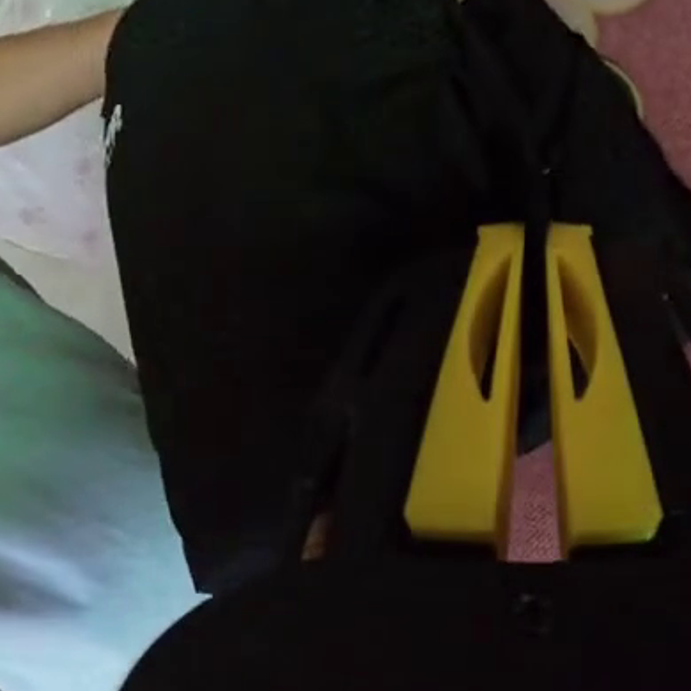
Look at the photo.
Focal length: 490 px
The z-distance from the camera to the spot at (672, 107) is 0.231 metres.
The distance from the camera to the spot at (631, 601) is 0.046 metres.
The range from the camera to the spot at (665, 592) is 0.045 metres.
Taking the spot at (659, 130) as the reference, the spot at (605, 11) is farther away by 0.037 metres.
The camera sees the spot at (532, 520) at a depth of 0.289 metres.
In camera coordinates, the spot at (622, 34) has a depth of 0.261 metres.
